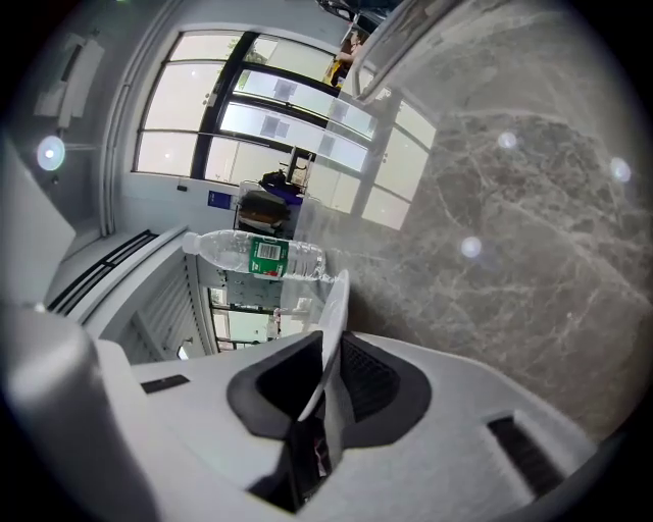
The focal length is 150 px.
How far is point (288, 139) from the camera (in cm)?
283.0
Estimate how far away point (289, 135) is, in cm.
279.3
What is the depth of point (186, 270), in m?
2.90
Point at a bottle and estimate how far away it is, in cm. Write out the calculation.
Location: (237, 251)
Endpoints: (252, 273), (259, 235)
Apparent size = √((259 − 252)² + (273 − 235)²) = 39 px
True size ≈ 6.3 cm
Depth = focal length × true size / apparent size = 150 × 6.3 / 39 = 24.2 cm
